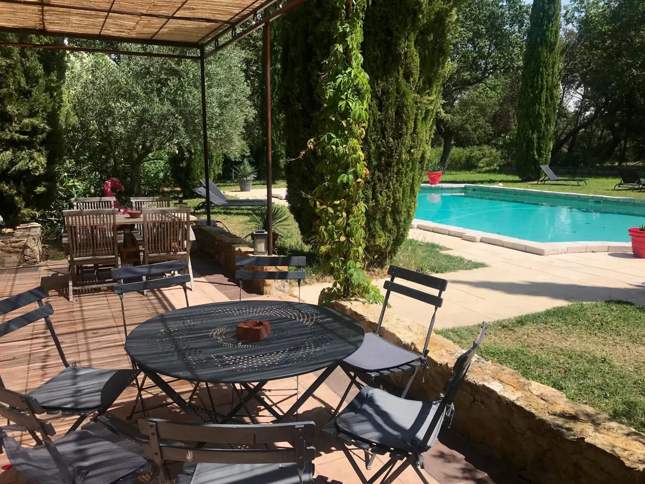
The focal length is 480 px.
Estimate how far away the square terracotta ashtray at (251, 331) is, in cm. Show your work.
Edges: (236, 329), (270, 331)
True span ~ 17.1 cm
Apparent span = sqrt((270 - 236)**2 + (331 - 329)**2) = 34 px
Distance from the camera = focal length * true span / apparent span = 480 * 17.1 / 34 = 241.4 cm
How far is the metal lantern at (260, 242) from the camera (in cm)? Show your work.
Edges: (259, 230), (259, 255)
True span ~ 31.2 cm
Apparent span = 255 - 230 = 25 px
Distance from the camera = focal length * true span / apparent span = 480 * 31.2 / 25 = 599.0 cm
